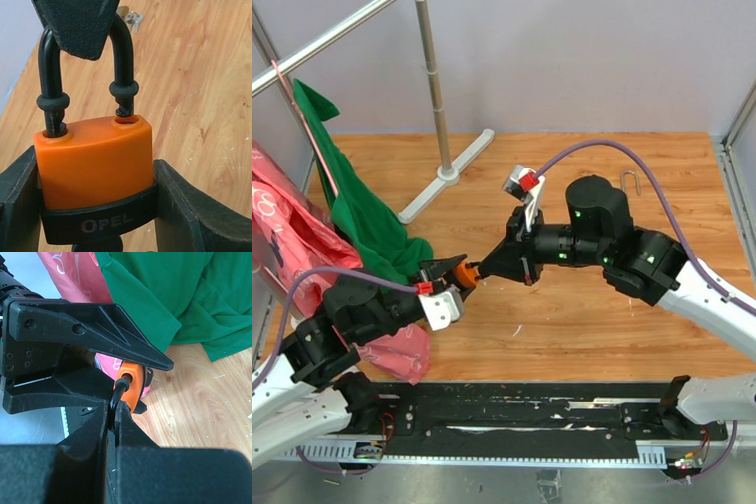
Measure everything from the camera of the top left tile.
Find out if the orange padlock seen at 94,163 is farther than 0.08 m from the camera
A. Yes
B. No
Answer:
A.
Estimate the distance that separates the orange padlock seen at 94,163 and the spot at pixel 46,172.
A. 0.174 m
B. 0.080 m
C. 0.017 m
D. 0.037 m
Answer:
C.
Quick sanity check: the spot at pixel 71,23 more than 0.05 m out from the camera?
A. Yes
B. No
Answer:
A.
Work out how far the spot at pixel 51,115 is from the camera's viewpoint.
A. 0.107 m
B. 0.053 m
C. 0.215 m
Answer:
A.
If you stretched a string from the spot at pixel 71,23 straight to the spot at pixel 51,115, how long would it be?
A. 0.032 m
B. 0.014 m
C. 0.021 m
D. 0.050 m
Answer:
A.
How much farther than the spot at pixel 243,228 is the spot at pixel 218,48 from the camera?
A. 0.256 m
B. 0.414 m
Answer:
B.
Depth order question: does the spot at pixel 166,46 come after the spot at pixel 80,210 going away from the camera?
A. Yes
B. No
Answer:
A.
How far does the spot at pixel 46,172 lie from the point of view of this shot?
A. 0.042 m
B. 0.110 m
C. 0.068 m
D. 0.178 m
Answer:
B.
